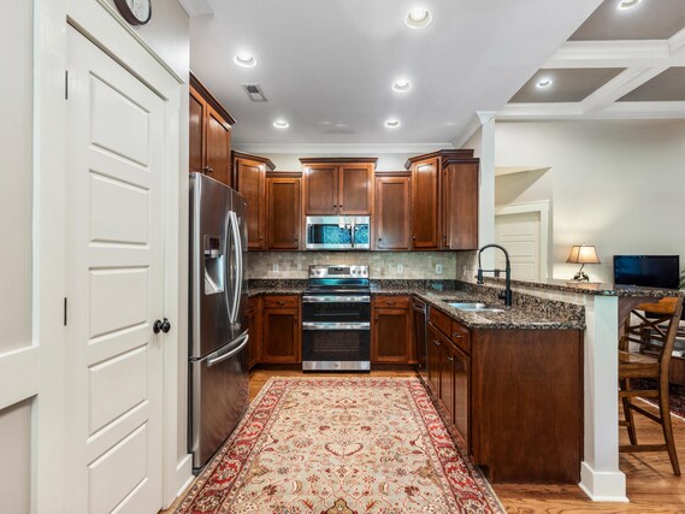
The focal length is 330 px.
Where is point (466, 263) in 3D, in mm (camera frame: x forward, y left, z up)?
(4042, -1522, -74)

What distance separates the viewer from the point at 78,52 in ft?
4.05

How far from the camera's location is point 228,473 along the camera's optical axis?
203cm

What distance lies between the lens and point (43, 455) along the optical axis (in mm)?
1036

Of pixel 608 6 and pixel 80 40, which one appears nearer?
pixel 80 40

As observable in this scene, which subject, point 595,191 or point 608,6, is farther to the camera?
point 595,191

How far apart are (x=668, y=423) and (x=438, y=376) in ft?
4.60

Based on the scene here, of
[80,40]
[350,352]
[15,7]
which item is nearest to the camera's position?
[15,7]

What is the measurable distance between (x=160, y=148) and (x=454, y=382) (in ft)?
7.50

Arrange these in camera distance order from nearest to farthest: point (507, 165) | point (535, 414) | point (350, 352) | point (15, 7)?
point (15, 7)
point (535, 414)
point (350, 352)
point (507, 165)

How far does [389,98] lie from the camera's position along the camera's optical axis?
314 centimetres

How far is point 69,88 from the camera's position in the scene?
46.7 inches

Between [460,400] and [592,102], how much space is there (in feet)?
11.4

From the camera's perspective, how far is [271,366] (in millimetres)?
4038

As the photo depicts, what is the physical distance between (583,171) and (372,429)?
4.89 metres

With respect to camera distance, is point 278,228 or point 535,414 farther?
point 278,228

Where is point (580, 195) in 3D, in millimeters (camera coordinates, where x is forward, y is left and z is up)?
(4930, -3595, 925)

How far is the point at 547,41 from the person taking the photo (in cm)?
229

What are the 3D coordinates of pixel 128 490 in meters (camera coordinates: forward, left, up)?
(1.48, 0.94, -1.02)

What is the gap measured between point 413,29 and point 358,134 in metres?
1.94

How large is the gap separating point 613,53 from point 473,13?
5.16ft

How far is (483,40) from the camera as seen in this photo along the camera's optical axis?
2284 mm

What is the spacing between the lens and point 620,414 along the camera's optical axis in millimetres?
2676
